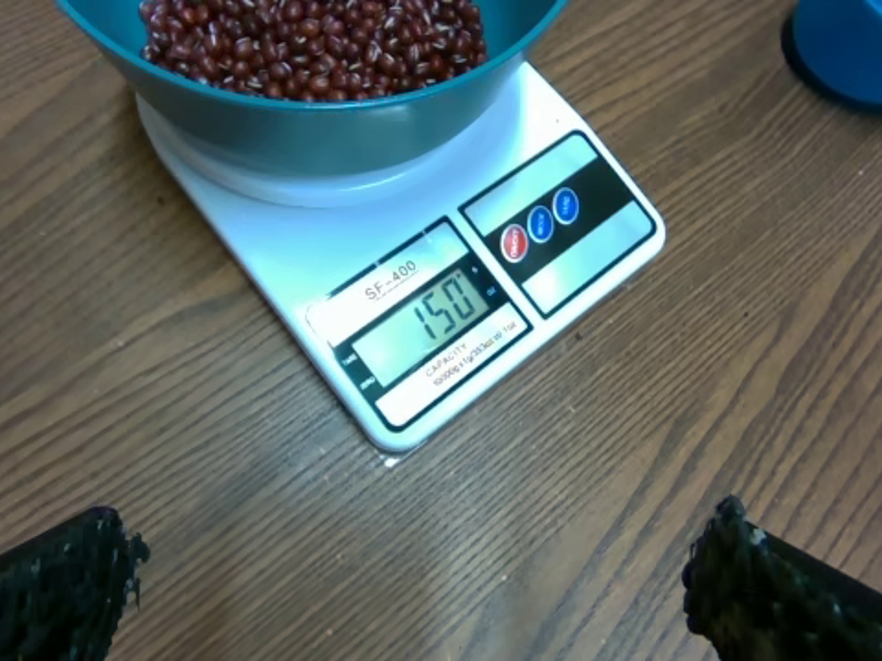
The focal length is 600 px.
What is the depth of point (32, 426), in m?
0.214
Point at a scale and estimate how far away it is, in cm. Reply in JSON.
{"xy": [427, 263], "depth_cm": 22.8}
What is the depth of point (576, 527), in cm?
22.2
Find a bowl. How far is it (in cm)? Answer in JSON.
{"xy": [293, 138], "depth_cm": 16.8}
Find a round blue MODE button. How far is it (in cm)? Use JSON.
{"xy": [565, 195], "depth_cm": 24.5}
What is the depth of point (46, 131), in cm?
25.2
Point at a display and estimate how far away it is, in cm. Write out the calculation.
Position in the image: (447, 305)
Edge pixels: (368, 365), (474, 286)
Size in pixels = √((474 − 368)² + (365 − 286)²) = 132 px
True size ≈ 5.1 cm
Depth = focal length × true size ÷ size in pixels = 600 × 5.1 ÷ 132 = 23.2 cm
